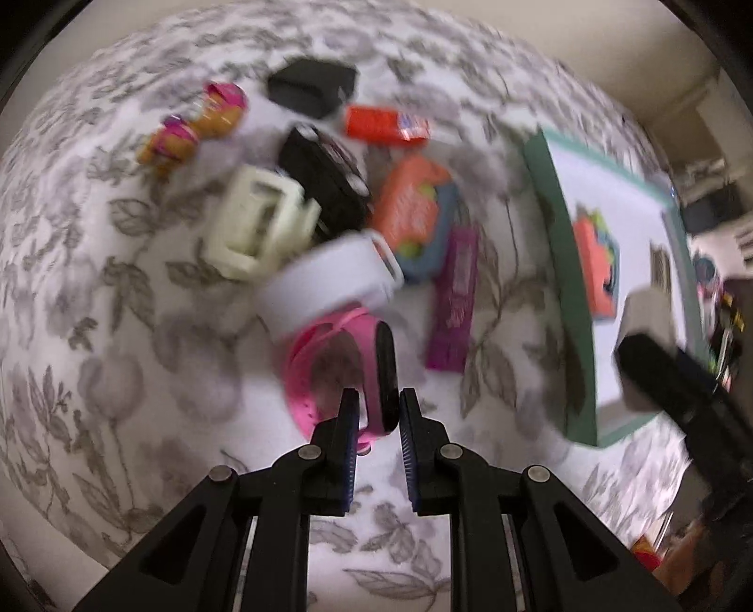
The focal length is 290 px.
(1) how wide the purple tube is? Answer in a sentence.
Solution: I'd put it at 2.0 centimetres.
(2) I want to know how far the purple tube is from the camera. Tell me briefly.
Solution: Depth: 14.6 centimetres.
